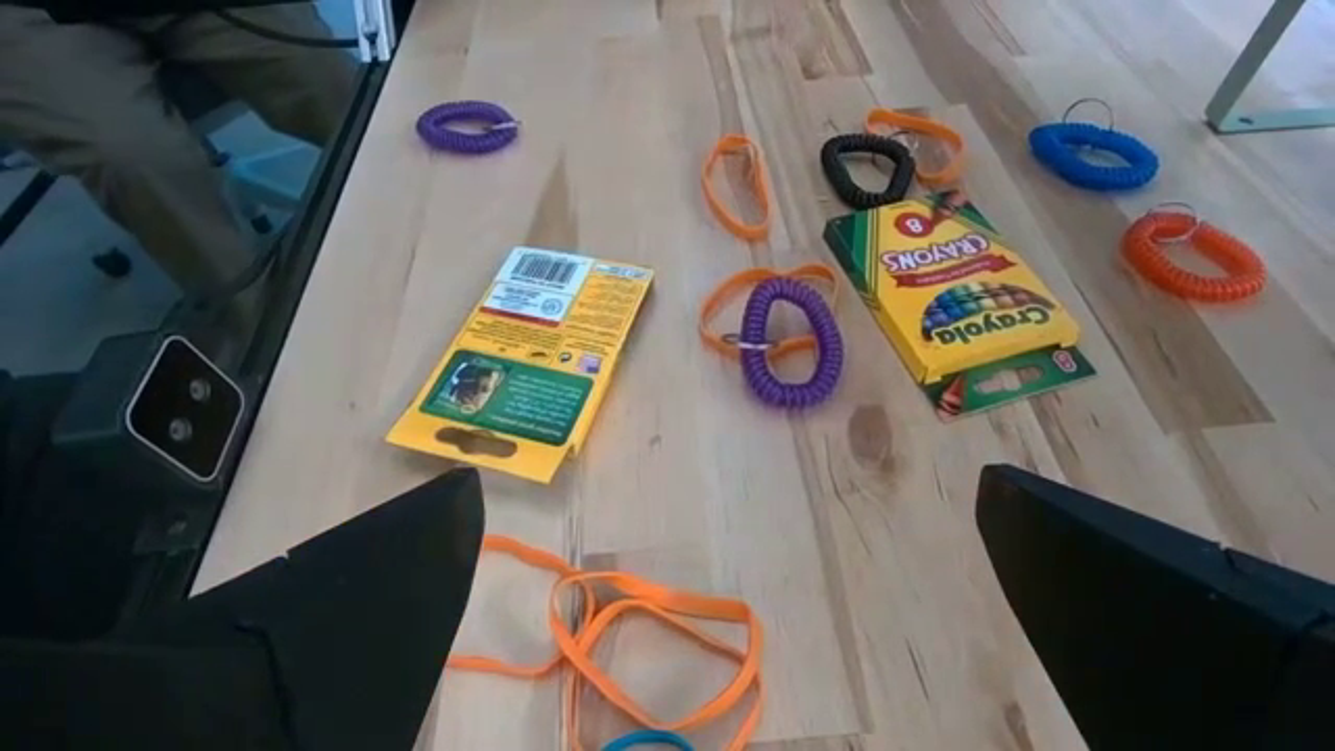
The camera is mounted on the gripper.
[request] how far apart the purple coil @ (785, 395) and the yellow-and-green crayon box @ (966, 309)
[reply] 0.088 metres
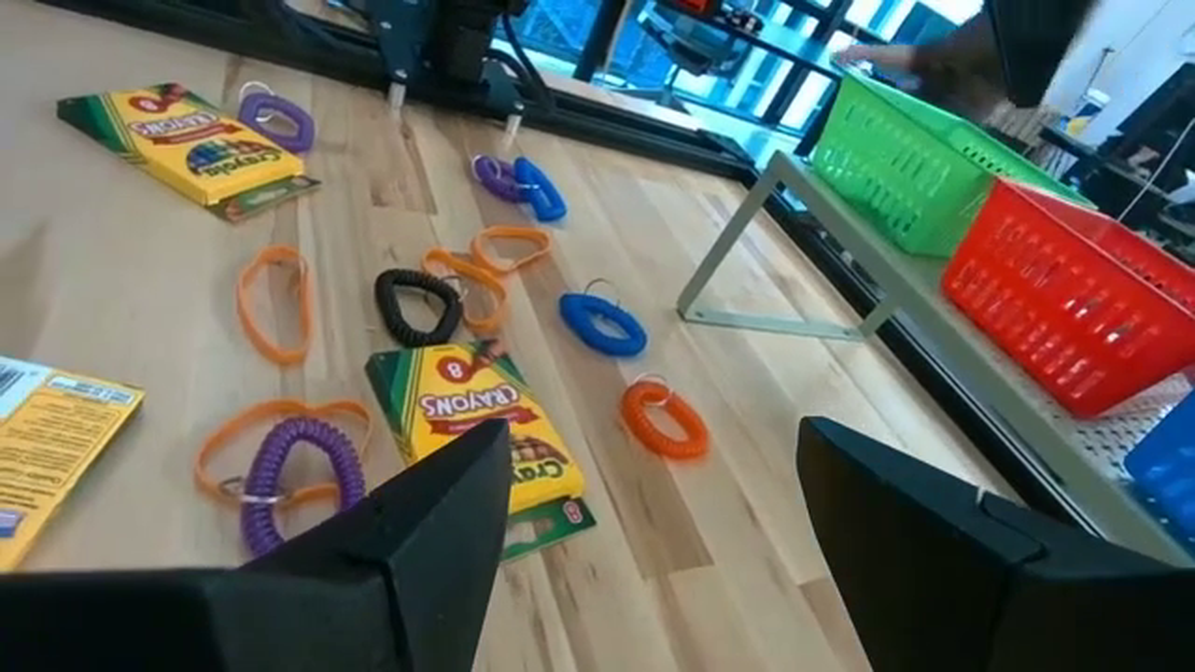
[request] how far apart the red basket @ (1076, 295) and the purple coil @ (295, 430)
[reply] 0.326 metres
